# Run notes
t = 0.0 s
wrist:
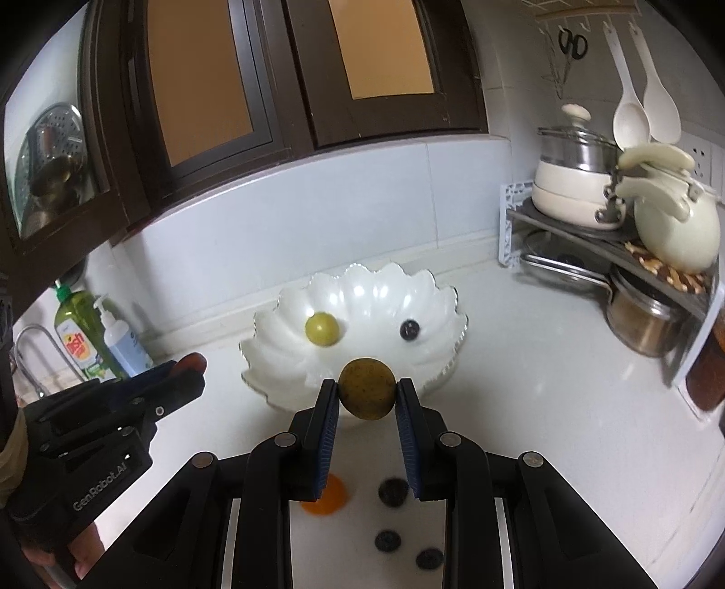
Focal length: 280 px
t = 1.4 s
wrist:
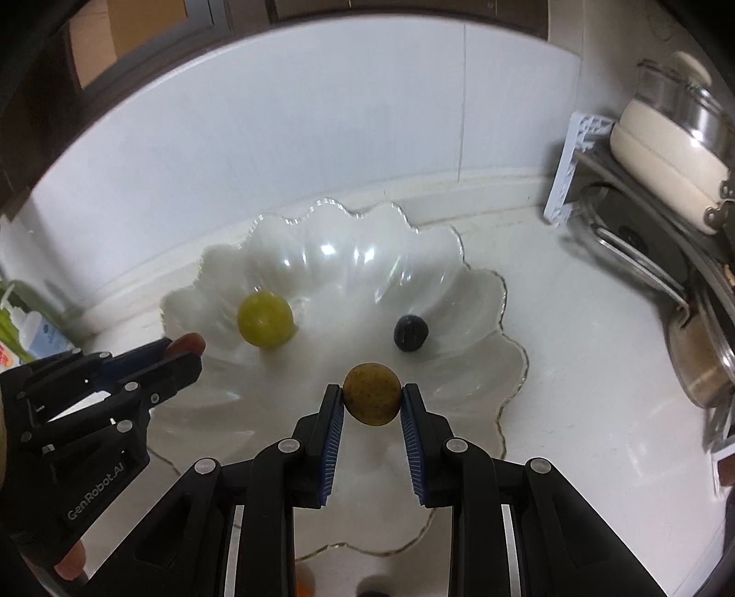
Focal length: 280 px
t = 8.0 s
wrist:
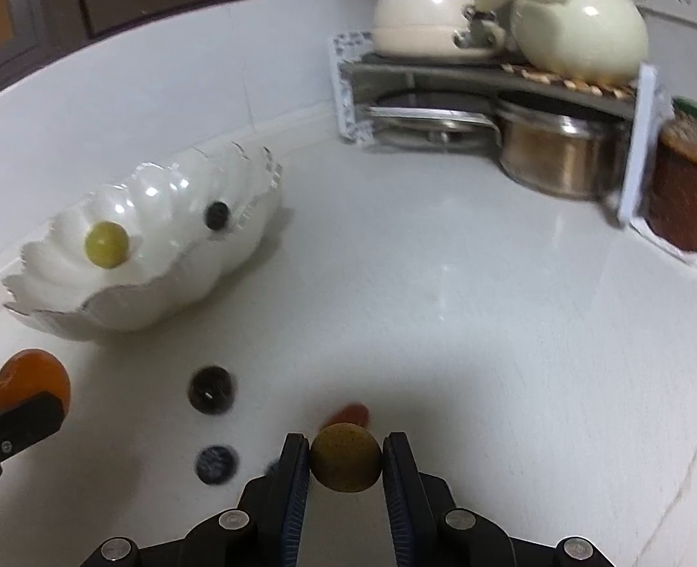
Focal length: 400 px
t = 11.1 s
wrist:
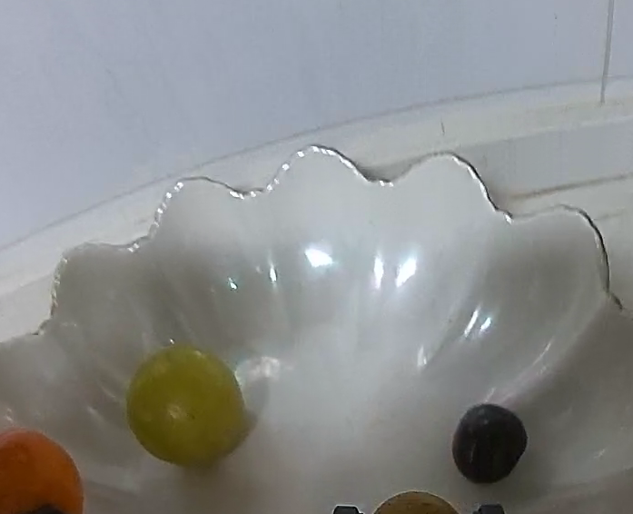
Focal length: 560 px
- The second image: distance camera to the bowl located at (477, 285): 19.6 centimetres
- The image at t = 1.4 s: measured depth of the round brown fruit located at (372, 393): 11.3 centimetres
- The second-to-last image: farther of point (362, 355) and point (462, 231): point (462, 231)
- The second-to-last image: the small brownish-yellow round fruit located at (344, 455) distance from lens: 10.8 centimetres
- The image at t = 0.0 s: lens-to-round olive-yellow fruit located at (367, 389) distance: 11.3 centimetres
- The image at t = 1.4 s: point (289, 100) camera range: 18.9 centimetres
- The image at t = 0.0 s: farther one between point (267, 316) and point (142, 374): point (267, 316)
